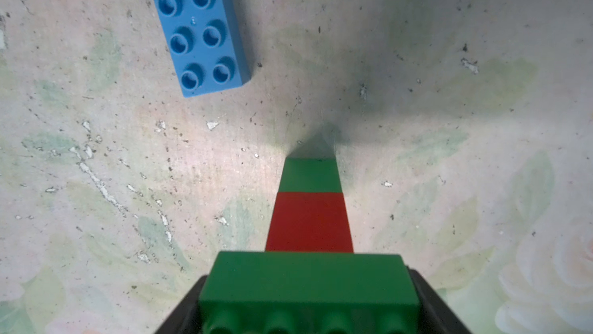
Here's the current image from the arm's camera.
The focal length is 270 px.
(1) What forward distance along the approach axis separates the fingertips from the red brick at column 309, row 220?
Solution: 2.5cm
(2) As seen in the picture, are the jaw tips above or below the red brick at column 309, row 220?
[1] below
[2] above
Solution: [1] below
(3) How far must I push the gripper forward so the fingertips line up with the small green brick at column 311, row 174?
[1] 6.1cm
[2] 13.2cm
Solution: [1] 6.1cm
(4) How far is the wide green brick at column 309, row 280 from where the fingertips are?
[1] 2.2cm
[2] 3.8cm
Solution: [1] 2.2cm
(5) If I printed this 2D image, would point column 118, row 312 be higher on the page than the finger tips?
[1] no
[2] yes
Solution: [1] no
